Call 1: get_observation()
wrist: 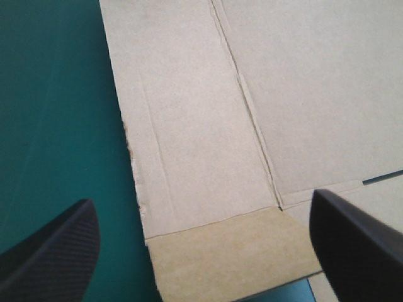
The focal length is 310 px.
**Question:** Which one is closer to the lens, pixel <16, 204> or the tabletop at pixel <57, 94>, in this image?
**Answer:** pixel <16, 204>

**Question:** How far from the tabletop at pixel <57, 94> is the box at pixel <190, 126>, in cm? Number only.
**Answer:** 13.0

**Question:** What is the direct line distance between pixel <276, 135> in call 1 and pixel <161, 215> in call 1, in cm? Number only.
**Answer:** 10.9

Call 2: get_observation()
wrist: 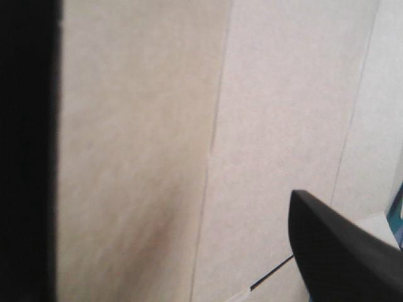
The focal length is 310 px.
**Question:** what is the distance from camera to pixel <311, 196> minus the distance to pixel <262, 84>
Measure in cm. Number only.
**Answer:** -6.5

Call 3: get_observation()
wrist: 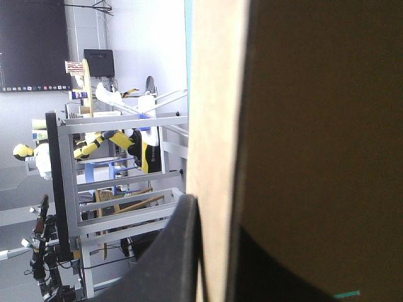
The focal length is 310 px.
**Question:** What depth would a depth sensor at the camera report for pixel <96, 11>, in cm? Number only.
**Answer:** 613.4

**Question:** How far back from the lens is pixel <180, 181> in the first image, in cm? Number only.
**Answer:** 23.6

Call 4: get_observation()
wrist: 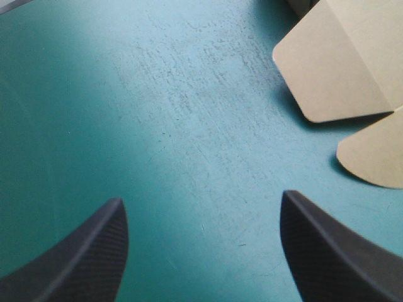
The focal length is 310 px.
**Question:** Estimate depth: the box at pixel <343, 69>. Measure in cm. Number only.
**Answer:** 36.6

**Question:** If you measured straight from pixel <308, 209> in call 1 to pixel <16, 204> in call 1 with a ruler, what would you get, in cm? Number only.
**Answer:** 22.0

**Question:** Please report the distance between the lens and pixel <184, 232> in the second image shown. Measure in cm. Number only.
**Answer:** 15.8

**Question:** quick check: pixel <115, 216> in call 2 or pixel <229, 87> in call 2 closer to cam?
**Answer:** pixel <115, 216> in call 2

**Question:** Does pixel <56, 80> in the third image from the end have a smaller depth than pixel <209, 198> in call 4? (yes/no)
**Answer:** Yes.

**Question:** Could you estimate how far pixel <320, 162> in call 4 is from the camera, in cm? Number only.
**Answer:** 40.7

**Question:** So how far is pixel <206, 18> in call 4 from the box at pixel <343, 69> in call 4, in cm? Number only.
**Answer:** 27.5

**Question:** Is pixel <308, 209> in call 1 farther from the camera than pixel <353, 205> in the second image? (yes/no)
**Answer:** No.

